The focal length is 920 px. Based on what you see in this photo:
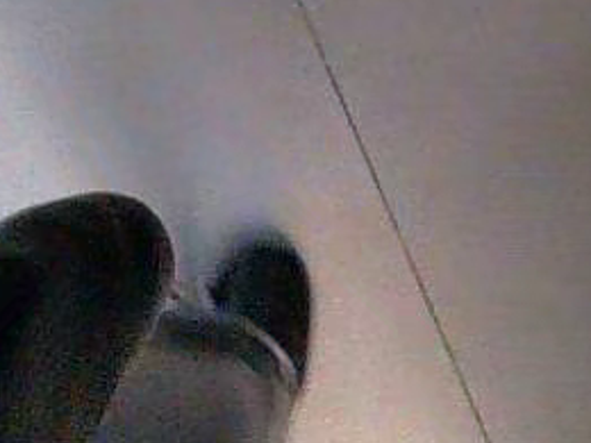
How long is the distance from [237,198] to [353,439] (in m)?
0.181

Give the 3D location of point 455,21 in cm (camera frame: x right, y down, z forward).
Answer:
(10.2, -12.8, 57.5)

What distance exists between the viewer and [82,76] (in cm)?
59.5

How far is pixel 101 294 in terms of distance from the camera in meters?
0.087

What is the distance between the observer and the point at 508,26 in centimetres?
57.3

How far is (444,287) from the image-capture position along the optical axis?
0.605 metres

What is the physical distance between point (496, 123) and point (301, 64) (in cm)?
13.1

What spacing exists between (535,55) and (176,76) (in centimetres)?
23.0

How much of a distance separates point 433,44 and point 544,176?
4.39 inches

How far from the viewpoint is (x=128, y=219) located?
98mm

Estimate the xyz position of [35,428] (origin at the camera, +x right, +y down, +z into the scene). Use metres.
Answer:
(-0.019, 0.015, 0.072)

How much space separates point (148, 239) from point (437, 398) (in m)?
0.543

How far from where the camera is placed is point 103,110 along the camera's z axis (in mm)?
602

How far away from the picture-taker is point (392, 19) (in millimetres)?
576

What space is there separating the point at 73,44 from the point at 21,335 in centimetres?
54.4

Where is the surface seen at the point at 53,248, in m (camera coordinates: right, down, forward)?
(-0.021, 0.002, 0.083)

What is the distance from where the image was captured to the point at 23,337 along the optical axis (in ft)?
0.240

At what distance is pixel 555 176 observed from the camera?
58.6 cm
